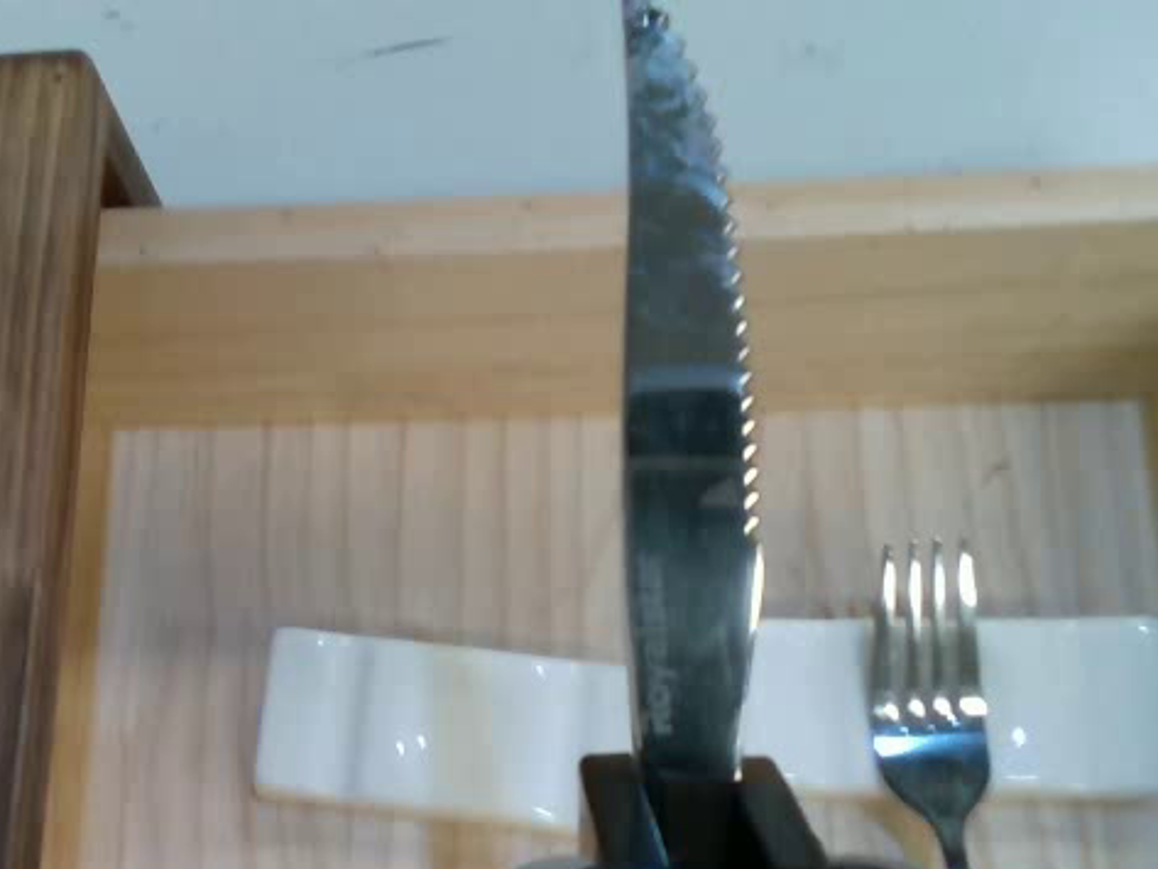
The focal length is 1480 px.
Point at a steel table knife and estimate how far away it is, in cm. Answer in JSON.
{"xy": [686, 444], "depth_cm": 16.4}
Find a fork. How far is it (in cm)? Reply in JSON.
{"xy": [921, 674], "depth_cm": 36.5}
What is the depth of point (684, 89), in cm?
16.9
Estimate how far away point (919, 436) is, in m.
0.410
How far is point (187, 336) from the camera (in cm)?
39.2
